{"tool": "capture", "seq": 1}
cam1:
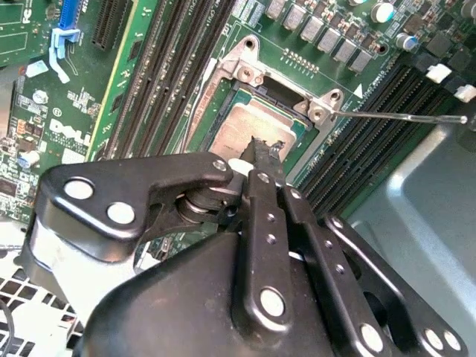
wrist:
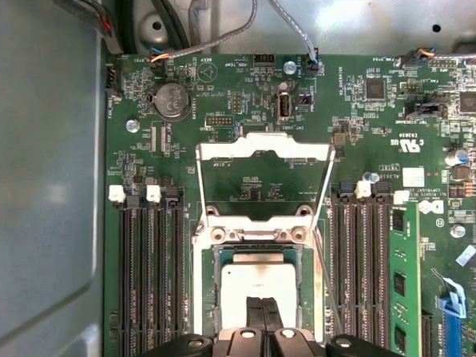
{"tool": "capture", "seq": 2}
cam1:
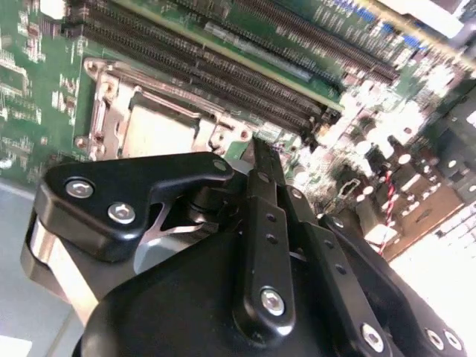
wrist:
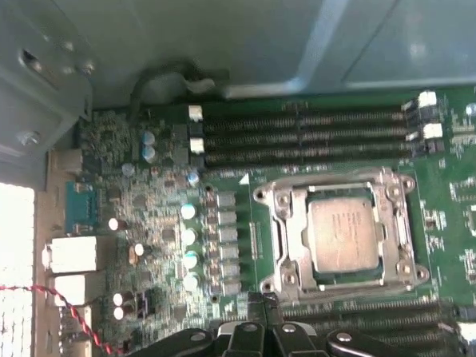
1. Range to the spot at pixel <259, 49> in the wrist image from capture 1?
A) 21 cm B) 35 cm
A
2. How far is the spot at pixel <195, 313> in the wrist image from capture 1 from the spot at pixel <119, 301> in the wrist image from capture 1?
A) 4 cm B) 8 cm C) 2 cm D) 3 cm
A
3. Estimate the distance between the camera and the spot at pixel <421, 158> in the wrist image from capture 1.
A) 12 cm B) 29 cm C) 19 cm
C
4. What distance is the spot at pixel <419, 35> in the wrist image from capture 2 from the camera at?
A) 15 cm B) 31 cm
A
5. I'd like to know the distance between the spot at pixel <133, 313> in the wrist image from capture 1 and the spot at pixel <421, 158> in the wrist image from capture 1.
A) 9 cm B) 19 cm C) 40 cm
B
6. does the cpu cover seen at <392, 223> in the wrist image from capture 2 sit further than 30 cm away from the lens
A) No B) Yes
A
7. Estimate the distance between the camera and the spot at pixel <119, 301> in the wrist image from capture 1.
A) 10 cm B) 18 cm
B
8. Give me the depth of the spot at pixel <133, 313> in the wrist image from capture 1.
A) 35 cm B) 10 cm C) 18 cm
C
